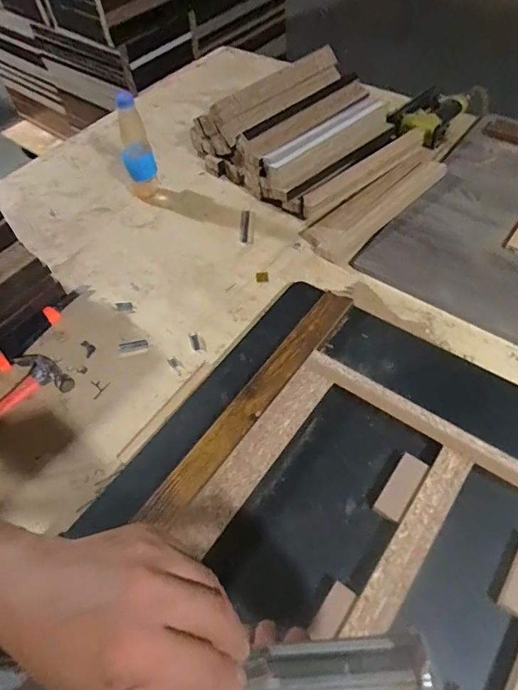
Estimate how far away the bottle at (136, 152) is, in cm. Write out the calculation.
Endpoints: (116, 93), (150, 199)
True size: about 20.1 cm
Apparent size = sqrt((150 - 116)^2 + (199 - 93)^2) = 111 px
Focal length: about 450 px
Distance = focal length * true size / apparent size = 450 * 20.1 / 111 = 81.5 cm
